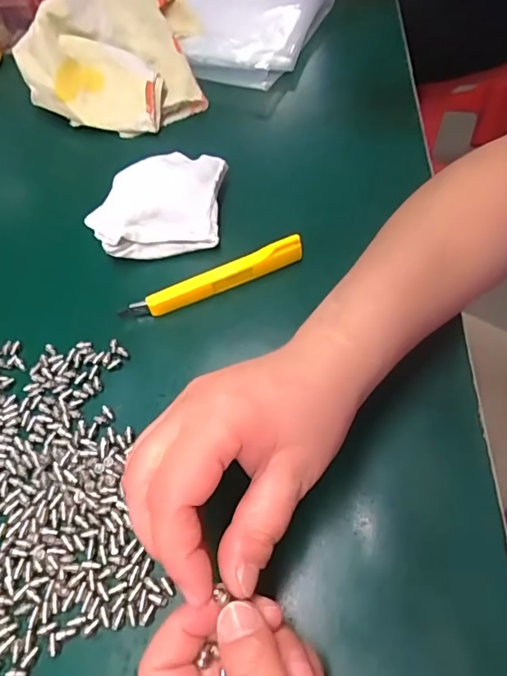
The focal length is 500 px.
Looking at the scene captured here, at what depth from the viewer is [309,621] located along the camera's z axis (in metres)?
0.24

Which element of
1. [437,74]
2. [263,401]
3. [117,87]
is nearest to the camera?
[263,401]

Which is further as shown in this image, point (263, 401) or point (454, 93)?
point (454, 93)

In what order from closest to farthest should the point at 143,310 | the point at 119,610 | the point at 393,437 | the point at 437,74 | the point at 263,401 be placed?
the point at 263,401 < the point at 119,610 < the point at 393,437 < the point at 143,310 < the point at 437,74

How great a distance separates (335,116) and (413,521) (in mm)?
404

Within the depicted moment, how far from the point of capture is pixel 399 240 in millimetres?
299

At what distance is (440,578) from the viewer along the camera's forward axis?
25.0cm

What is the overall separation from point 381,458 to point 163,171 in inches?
10.45

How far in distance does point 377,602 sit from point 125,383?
0.629ft

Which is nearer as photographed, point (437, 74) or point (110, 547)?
point (110, 547)

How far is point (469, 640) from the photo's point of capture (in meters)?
0.24

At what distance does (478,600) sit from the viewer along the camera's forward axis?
24.6 centimetres

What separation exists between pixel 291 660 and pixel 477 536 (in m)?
0.12

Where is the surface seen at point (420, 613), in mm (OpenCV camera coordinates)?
(81, 134, 242)

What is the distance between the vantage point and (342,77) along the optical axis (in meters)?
0.50

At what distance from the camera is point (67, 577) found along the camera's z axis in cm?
25.8

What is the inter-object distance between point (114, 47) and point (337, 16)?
9.74 inches

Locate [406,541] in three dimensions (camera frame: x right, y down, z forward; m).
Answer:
(0.079, 0.105, 0.258)

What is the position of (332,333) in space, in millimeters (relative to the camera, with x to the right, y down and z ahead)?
(39, -2, 247)

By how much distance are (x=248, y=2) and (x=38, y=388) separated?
1.567ft

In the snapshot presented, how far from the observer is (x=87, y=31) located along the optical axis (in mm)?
473

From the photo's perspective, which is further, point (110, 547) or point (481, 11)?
point (481, 11)

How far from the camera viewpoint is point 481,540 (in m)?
0.26
